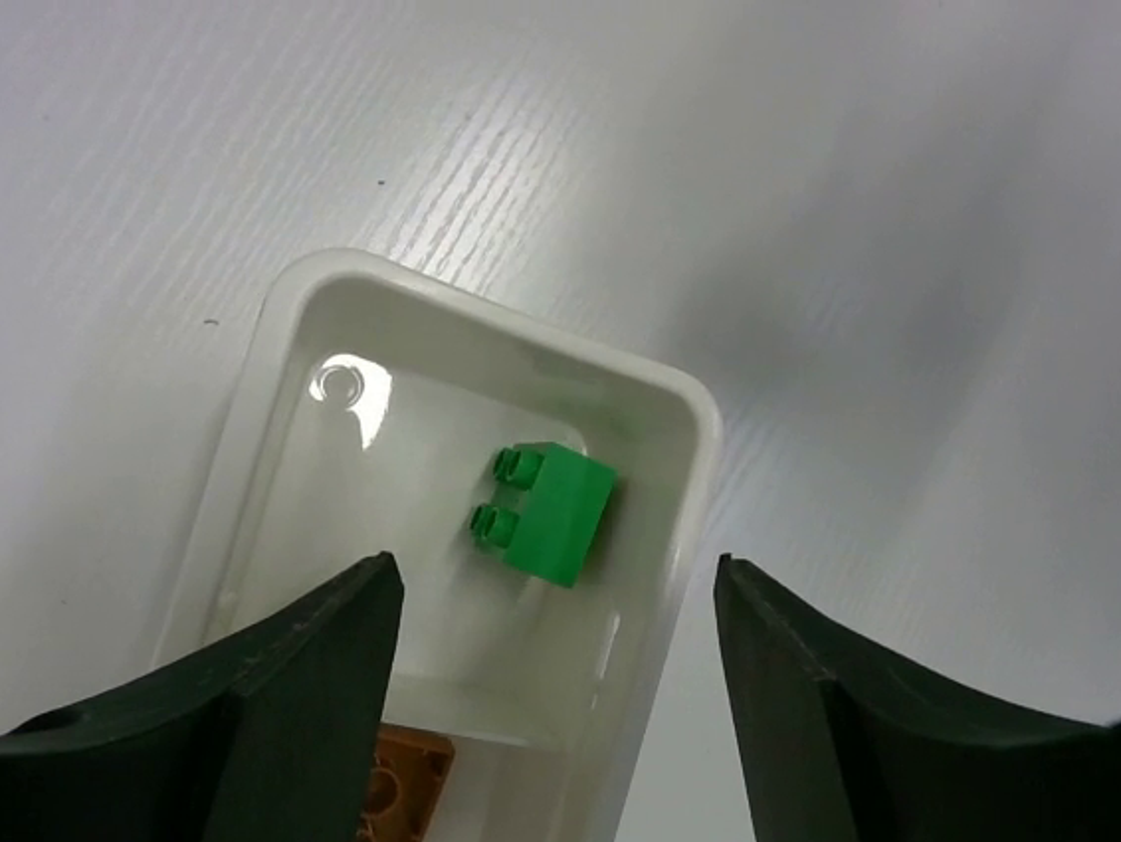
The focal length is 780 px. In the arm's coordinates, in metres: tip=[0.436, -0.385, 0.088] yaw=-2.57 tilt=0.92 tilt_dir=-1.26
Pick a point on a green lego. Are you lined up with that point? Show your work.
Green lego: pixel (539, 520)
Spot straight below the gripper: (511, 555)
Error right in the image ≈ 0.006 m
Error up in the image ≈ 0.008 m
Image right, in the arm's axes = (cos(yaw), sin(yaw)) = (cos(-2.57), sin(-2.57)) = (-0.841, -0.541)
Image up, in the arm's axes = (-sin(yaw), cos(yaw)) = (0.541, -0.841)
Move = error right * image right + error up * image up = 0.006 * (-0.841, -0.541) + 0.008 * (0.541, -0.841) = (-0.001, -0.010) m
Goal = tip + move = (0.436, -0.385) + (-0.001, -0.010) = (0.435, -0.395) m
Length of the move = sqrt((-0.001)^2 + (-0.010)^2) = 0.010 m
Lined up (within 0.02 m)? 0.010 < 0.02, so yes
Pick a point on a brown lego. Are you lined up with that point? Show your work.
Brown lego: pixel (412, 761)
Spot straight below the gripper: (511, 555)
Error right in the image ≈ -0.022 m
Error up in the image ≈ -0.054 m
Image right, in the arm's axes = (cos(yaw), sin(yaw)) = (cos(-2.57), sin(-2.57)) = (-0.841, -0.541)
Image up, in the arm's axes = (-sin(yaw), cos(yaw)) = (0.541, -0.841)
Move = error right * image right + error up * image up = -0.022 * (-0.841, -0.541) + (-0.054) * (0.541, -0.841) = (-0.011, 0.057) m
Goal = tip + move = (0.436, -0.385) + (-0.011, 0.057) = (0.425, -0.328) m
Length of the move = sqrt((-0.011)^2 + 0.057^2) = 0.058 m
Lined up (within 0.02 m)? 0.058 >= 0.02, so no
